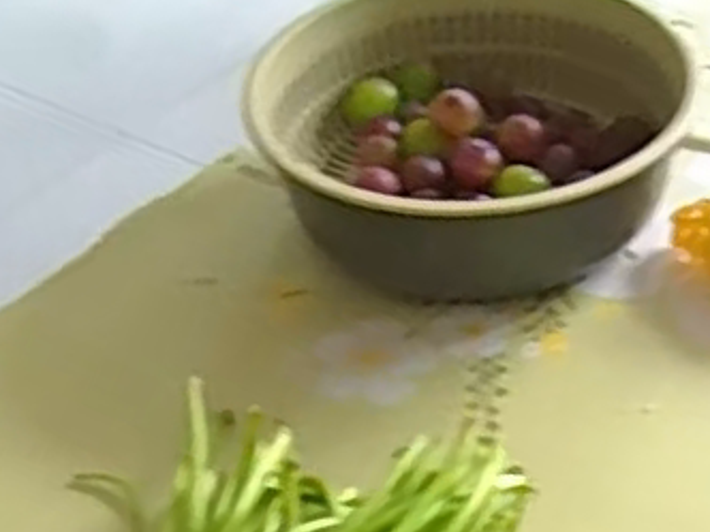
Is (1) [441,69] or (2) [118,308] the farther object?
(1) [441,69]

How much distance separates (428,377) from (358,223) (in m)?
0.090

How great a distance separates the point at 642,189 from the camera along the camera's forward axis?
24.64 inches

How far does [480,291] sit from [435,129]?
0.098m

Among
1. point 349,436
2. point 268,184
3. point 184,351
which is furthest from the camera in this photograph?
point 268,184

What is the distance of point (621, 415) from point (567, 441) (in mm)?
28

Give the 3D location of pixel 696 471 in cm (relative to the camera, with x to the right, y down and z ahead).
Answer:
(14.3, 8.6, 52.3)

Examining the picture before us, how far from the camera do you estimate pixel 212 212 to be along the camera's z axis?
677mm

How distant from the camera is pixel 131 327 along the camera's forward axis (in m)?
0.615

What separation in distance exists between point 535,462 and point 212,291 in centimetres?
18.8

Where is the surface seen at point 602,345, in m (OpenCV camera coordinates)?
(0.114, 0.037, 0.581)

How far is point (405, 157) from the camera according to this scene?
666mm

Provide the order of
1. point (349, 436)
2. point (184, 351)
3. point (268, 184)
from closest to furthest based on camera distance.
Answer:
point (349, 436) → point (184, 351) → point (268, 184)

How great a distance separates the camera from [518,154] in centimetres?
65.2

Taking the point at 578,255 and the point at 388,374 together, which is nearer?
the point at 388,374

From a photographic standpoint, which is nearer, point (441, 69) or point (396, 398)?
point (396, 398)

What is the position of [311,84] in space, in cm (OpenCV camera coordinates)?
(-2.4, -10.0, 70.0)

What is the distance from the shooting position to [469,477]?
0.457 m

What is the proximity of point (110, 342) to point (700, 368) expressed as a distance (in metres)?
0.273

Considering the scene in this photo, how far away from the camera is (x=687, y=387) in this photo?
1.824 feet

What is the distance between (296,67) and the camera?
686 mm

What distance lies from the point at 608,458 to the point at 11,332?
288mm

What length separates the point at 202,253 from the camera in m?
0.653
